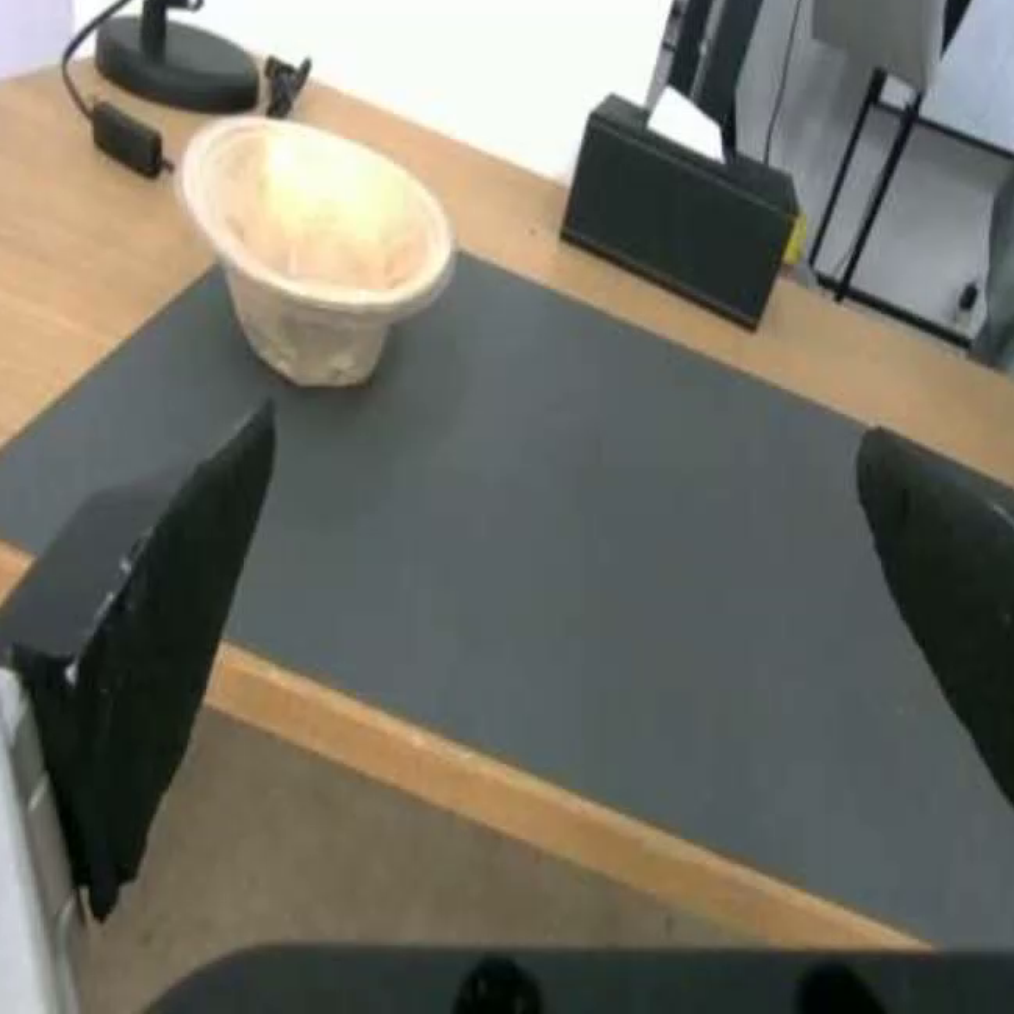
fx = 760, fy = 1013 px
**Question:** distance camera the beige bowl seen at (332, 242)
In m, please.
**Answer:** About 0.484 m

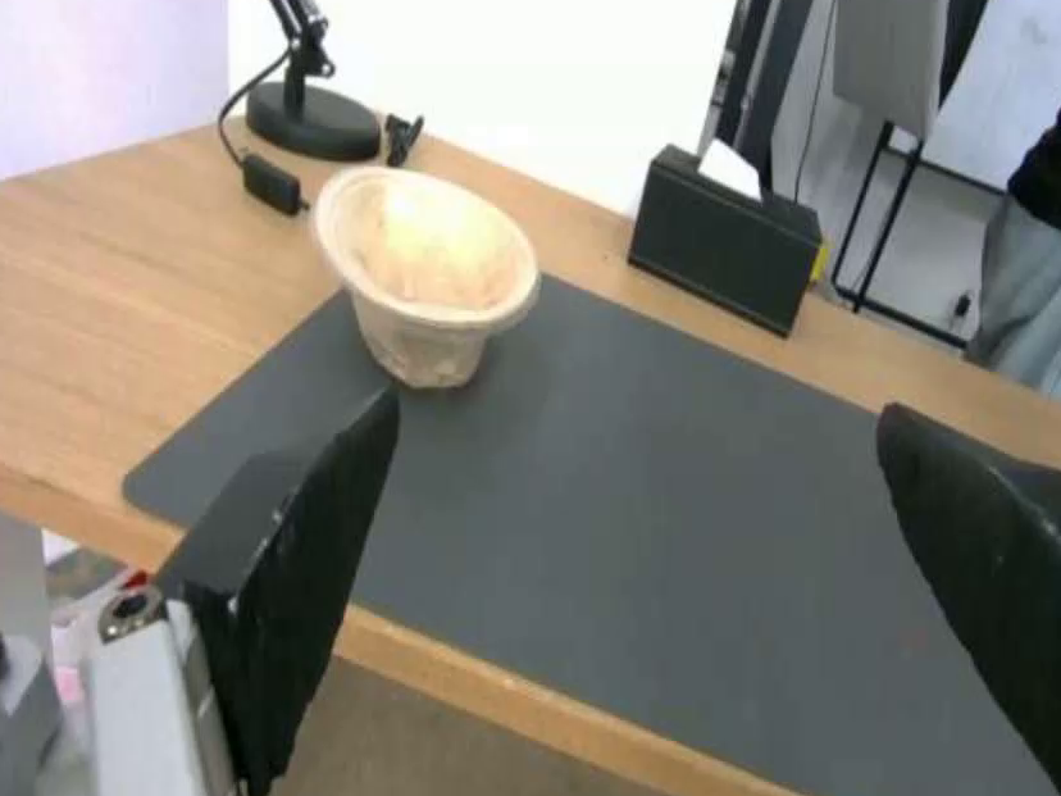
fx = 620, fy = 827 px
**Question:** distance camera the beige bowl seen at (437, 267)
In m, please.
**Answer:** About 0.484 m

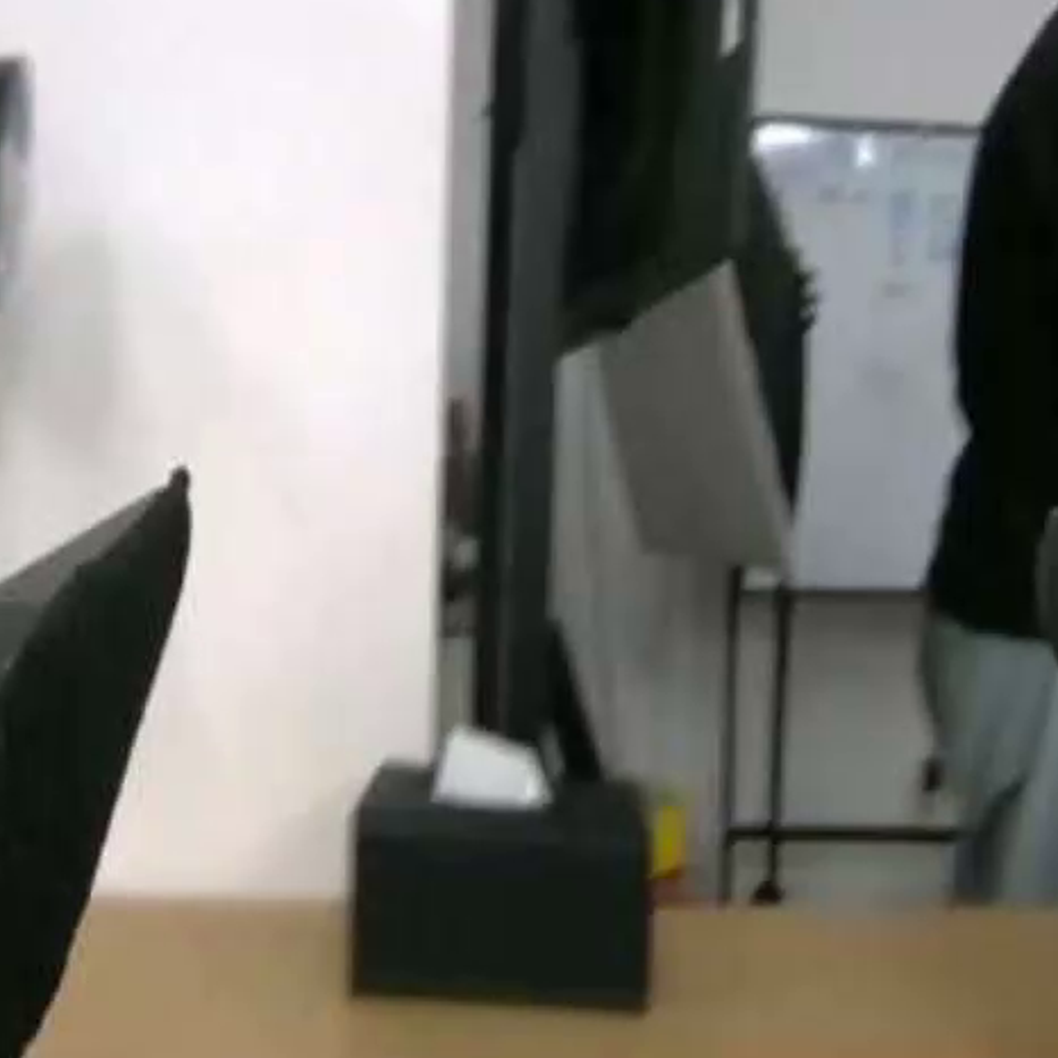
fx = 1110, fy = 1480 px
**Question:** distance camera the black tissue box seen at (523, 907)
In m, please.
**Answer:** About 0.690 m

